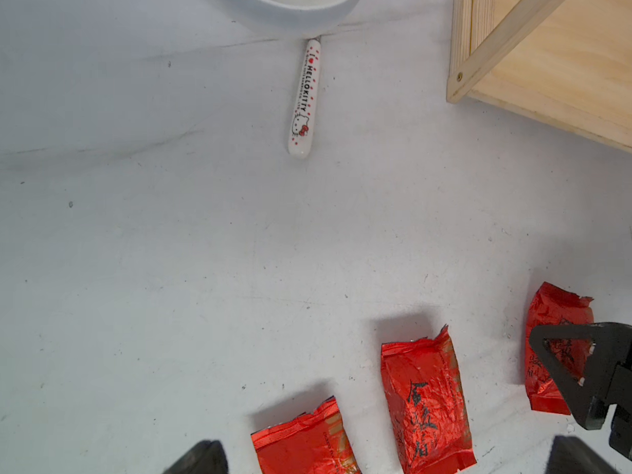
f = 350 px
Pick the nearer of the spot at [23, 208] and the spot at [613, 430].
The spot at [613, 430]
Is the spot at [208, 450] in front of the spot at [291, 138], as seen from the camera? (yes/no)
Yes
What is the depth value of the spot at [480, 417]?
0.254 metres
